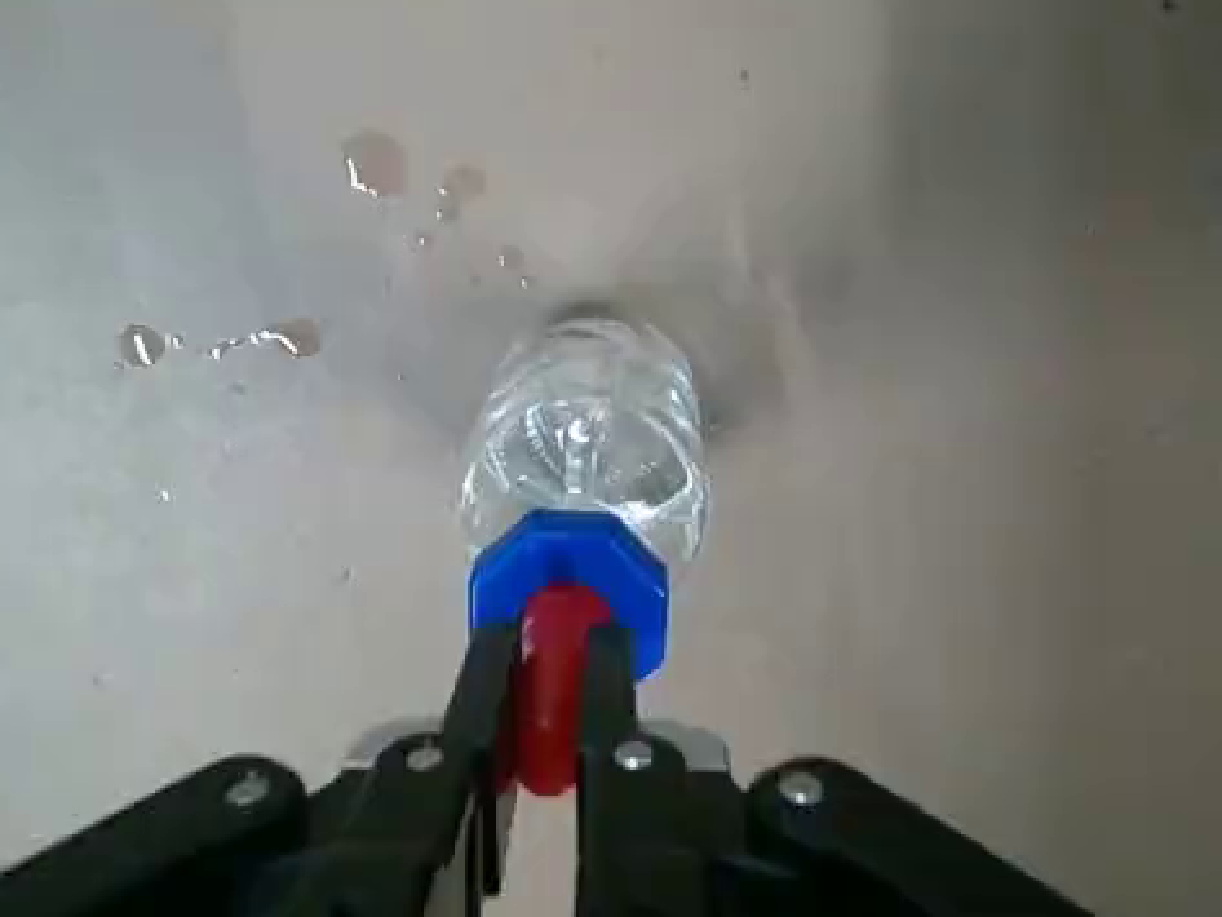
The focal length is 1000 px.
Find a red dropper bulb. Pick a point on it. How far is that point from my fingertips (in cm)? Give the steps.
Where the fingertips would meet: pixel (558, 672), depth ≈ 15.6 cm
Red dropper bulb: pixel (561, 613), depth ≈ 16.2 cm
Ahead = object depth - fingertip depth = 16.2 - 15.6 = 0.6 cm
Right of the fingertips ≈ 0.0 cm
Down from the fingertips ≈ -0.7 cm
Total distance = sqrt(ahead^2 + right^2 + down^2) = sqrt(0.6^2 + 0.0^2 + (-0.7)^2) = 0.9 cm
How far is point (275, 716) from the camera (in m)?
0.309
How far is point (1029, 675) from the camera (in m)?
0.293
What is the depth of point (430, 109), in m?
0.257
